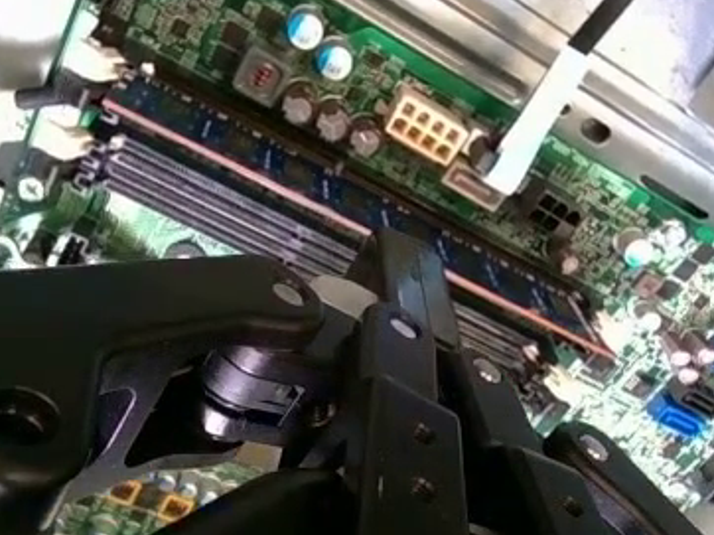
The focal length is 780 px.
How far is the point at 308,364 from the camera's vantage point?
110 mm

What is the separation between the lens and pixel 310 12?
182mm

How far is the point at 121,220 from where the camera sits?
0.693ft

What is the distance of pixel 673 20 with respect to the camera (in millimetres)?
209

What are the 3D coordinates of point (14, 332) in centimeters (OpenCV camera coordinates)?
(-3.5, 0.7, 7.8)

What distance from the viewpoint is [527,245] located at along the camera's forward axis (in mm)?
219

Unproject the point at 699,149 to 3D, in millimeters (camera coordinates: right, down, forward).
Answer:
(98, -34, 223)

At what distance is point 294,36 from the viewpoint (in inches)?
7.15

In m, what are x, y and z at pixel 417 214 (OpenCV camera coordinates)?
(0.015, -0.013, 0.201)

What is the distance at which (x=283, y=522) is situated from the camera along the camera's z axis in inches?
3.08

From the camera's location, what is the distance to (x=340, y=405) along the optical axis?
101 millimetres

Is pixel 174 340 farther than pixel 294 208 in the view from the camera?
No

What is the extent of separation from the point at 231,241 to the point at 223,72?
0.045m

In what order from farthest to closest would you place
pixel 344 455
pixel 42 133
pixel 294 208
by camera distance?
pixel 294 208 → pixel 42 133 → pixel 344 455

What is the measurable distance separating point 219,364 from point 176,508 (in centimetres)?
16.7

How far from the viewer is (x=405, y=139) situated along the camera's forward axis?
0.625 feet

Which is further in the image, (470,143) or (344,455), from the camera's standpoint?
(470,143)

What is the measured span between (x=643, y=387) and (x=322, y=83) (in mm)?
138

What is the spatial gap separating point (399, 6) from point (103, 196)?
91 millimetres

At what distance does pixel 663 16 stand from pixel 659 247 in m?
0.062

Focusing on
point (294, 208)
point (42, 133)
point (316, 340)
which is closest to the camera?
point (316, 340)

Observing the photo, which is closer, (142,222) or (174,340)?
(174,340)

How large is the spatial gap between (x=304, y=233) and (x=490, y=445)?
0.373ft
